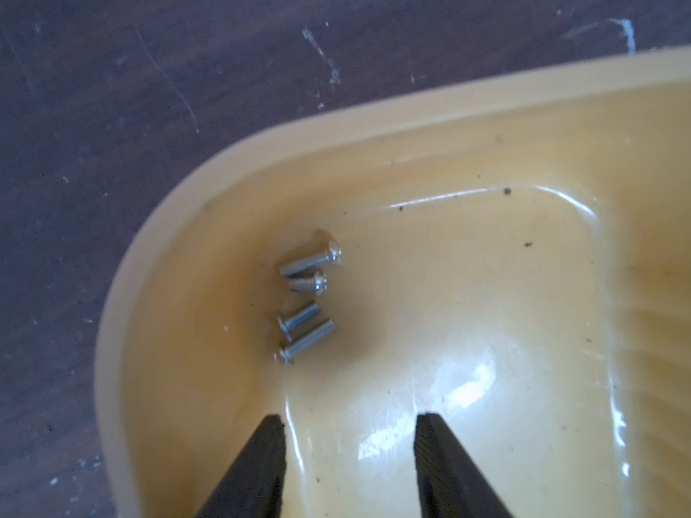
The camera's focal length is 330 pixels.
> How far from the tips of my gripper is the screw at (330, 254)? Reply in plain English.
From the end effector fingertips to the screw at (330, 254) it is 2.2 in.
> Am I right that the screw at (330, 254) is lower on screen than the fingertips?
No.
